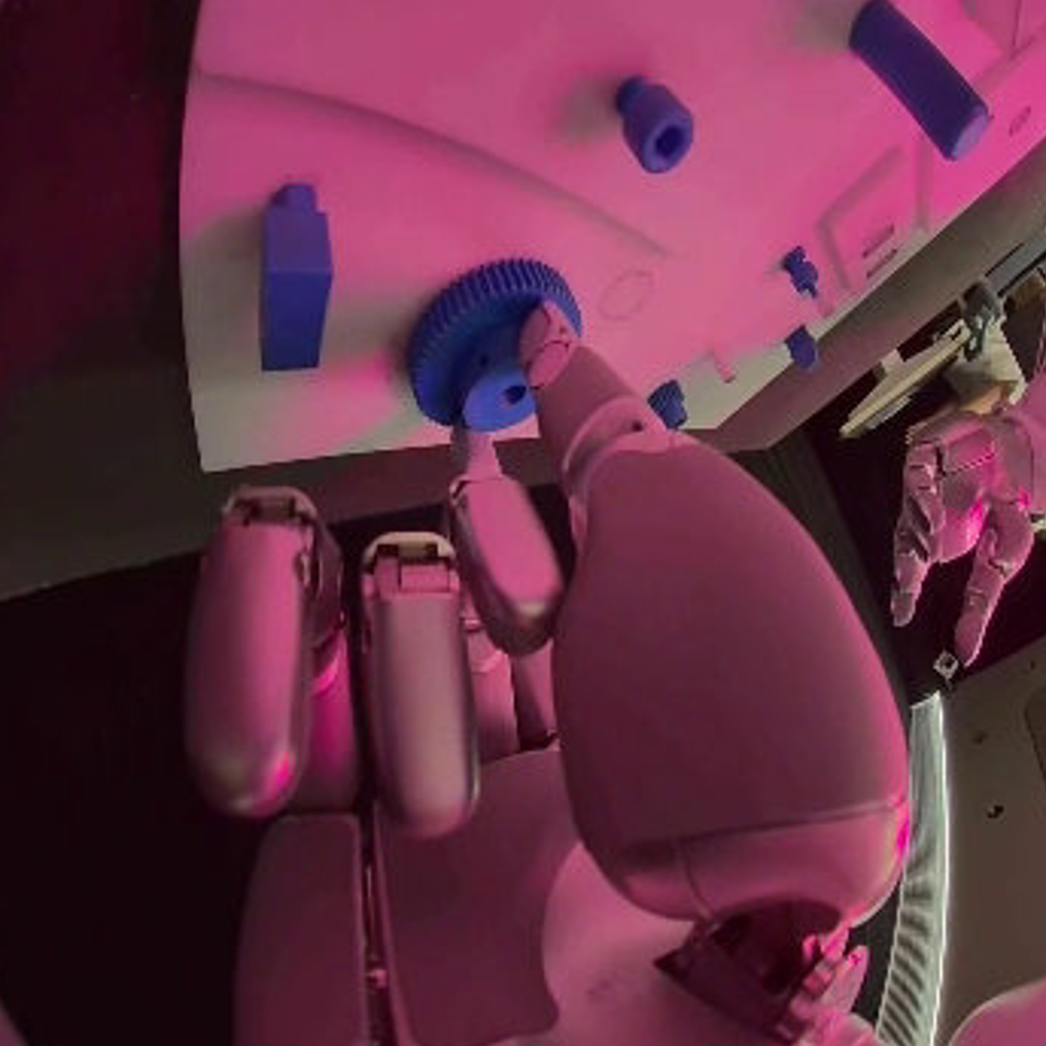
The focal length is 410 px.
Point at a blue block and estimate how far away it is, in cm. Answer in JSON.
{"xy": [299, 275], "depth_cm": 5.5}
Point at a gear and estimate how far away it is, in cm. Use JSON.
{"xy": [494, 339], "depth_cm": 11.5}
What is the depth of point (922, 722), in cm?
201.8
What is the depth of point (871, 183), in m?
0.14
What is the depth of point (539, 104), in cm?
6.6
